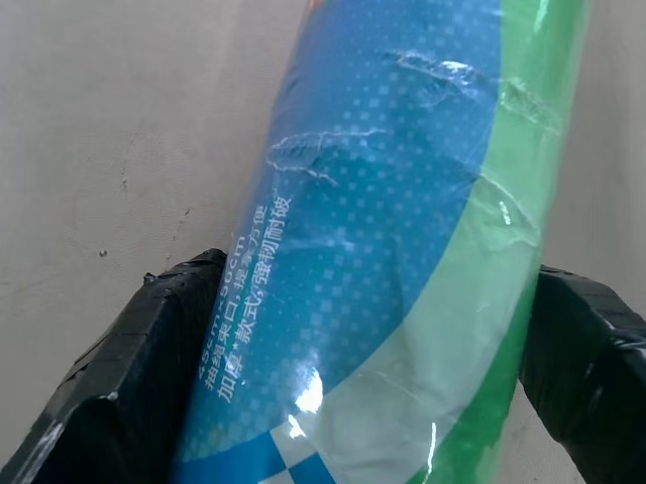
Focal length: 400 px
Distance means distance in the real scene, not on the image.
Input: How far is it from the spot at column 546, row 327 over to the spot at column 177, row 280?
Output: approx. 7.0 centimetres
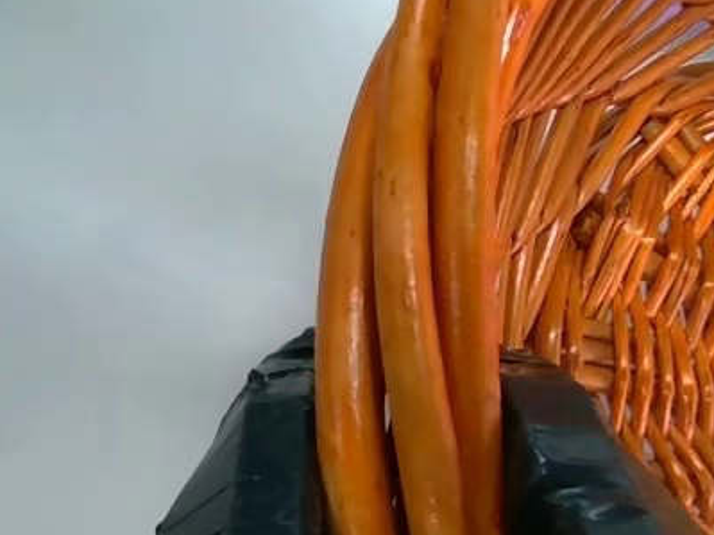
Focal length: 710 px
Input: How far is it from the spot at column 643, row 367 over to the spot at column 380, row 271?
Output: approx. 11.1 centimetres
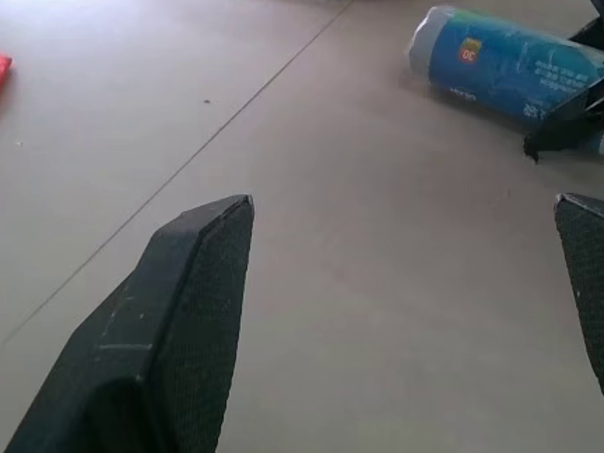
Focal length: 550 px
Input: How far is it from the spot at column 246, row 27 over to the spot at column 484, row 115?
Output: approx. 21.0 centimetres
